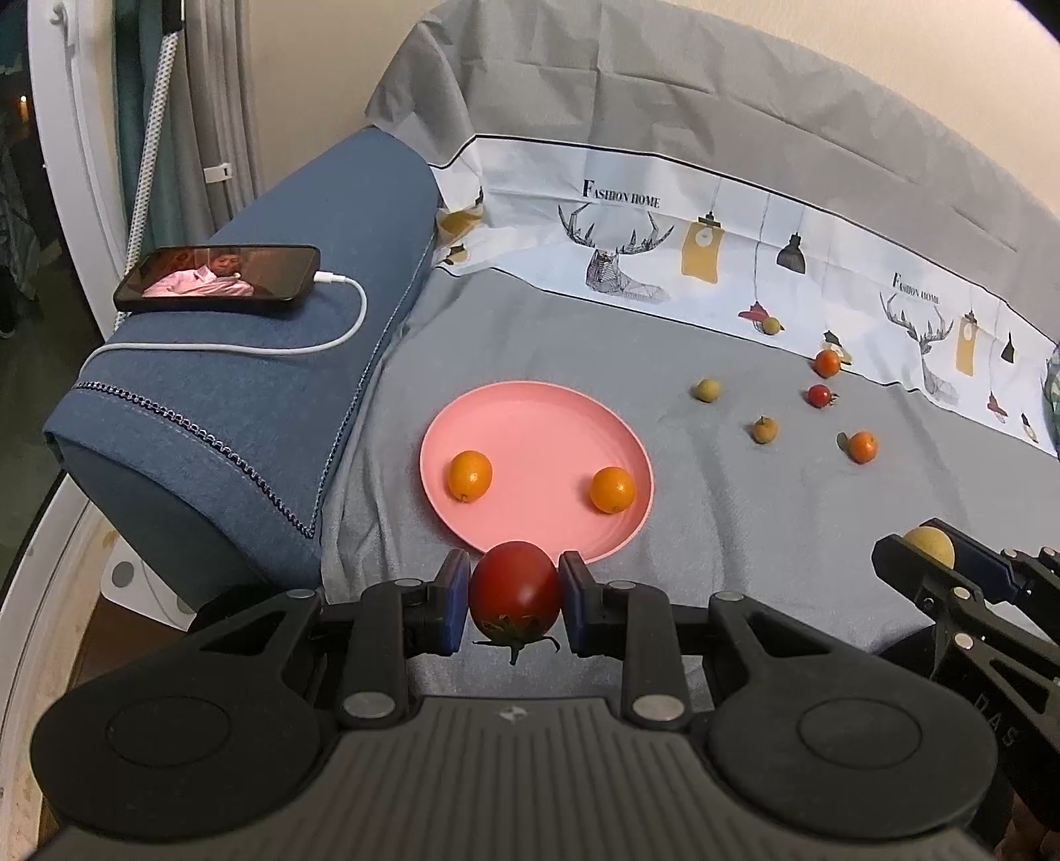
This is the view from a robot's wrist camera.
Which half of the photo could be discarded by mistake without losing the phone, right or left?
right
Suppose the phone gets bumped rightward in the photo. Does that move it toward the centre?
yes
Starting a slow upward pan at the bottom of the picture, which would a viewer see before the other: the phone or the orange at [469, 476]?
the orange
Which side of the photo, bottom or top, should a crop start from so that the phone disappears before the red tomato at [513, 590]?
top
